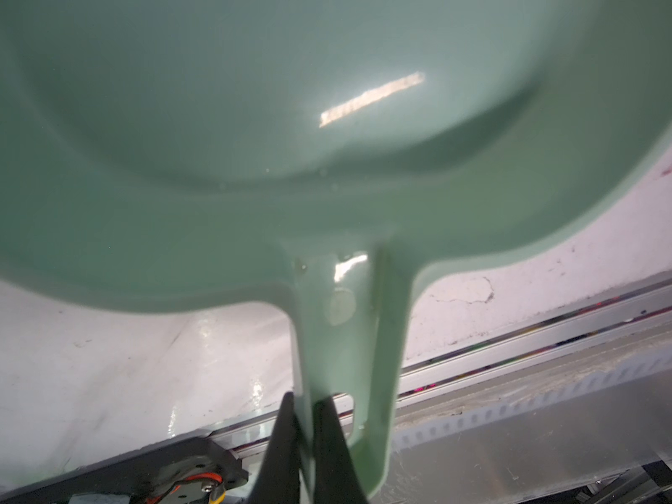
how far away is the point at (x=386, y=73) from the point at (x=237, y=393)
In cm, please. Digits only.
14.8
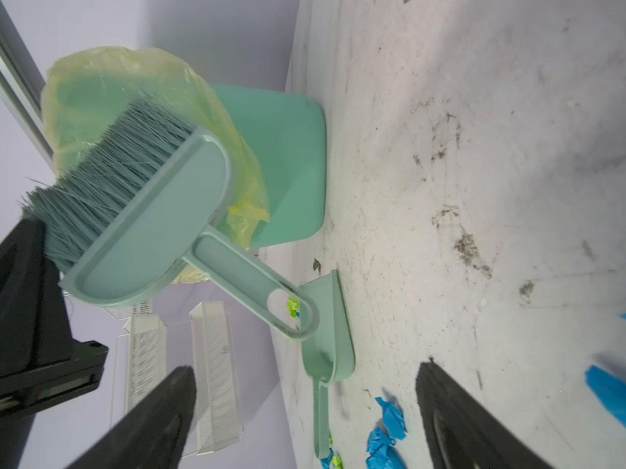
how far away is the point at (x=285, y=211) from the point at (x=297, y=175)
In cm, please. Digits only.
4.3
